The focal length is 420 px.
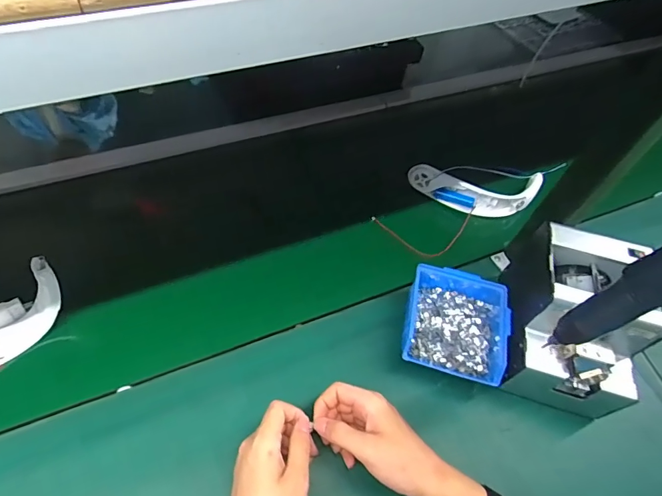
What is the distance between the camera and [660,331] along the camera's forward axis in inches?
20.07

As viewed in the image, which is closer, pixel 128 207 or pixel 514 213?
pixel 514 213

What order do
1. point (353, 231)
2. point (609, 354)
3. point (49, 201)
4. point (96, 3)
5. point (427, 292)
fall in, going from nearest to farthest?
point (96, 3) → point (609, 354) → point (427, 292) → point (353, 231) → point (49, 201)

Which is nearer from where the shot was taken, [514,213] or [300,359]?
[300,359]

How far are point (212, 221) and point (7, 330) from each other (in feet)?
3.207

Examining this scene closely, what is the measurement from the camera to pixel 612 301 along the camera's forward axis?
39.1cm

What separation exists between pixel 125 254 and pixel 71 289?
205 millimetres

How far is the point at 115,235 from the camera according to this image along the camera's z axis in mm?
1382

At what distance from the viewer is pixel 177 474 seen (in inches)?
18.20

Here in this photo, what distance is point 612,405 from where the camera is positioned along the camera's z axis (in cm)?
53.7

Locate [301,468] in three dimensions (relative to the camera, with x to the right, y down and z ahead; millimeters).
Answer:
(-29, 214, 409)

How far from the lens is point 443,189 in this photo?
2.545ft

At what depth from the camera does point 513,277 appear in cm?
62.9

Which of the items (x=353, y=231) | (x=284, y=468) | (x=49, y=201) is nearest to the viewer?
(x=284, y=468)

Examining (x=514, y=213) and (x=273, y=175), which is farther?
(x=273, y=175)

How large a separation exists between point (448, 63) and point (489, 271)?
40.12 inches

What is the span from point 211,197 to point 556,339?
121.4 centimetres

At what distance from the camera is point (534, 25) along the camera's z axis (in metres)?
1.261

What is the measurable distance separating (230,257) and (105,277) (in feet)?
1.425

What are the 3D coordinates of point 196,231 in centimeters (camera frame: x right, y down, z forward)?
(-48.2, -6.1, 147.7)

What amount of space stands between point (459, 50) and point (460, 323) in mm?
1120

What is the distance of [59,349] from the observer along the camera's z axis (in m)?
0.547

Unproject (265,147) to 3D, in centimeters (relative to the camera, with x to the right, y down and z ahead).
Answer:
(-21.1, -32.2, 133.5)
